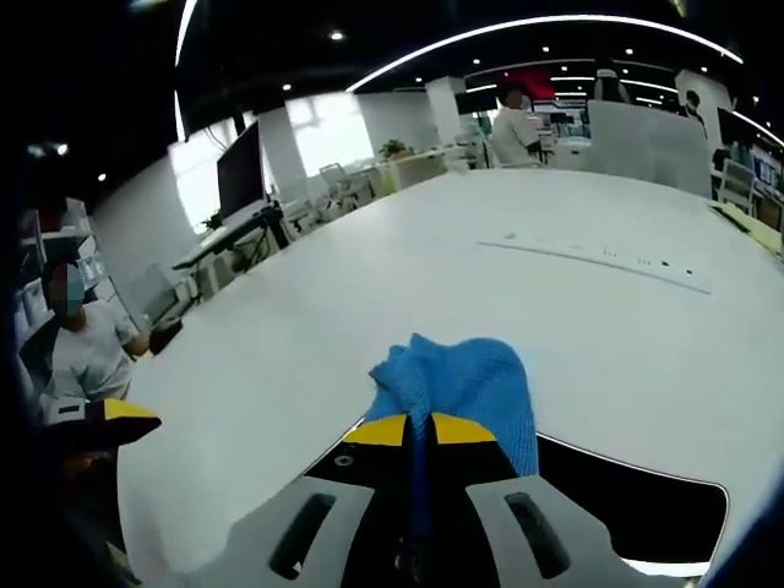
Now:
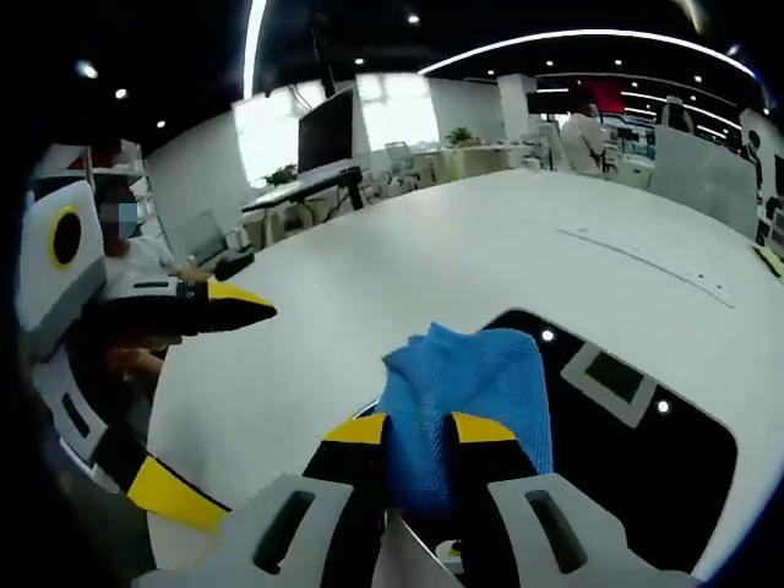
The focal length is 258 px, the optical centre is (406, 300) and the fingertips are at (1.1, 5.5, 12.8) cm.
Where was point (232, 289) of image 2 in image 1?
[124, 405]
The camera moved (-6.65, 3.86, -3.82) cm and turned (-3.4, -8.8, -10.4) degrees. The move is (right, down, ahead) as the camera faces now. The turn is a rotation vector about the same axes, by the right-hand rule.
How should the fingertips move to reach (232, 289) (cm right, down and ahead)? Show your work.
In image 1: (124, 405)
Lens distortion: too large to triangulate
Depth ≈ 13.5 cm
Right of the camera ≈ -10.9 cm
Down from the camera ≈ -0.7 cm
Offset = (right, down, depth) − fingertips = (-10.9, -0.7, 13.5) − (1.1, 5.5, 12.8) = (-12.0, -6.2, 0.7) cm
Between the fingers? no
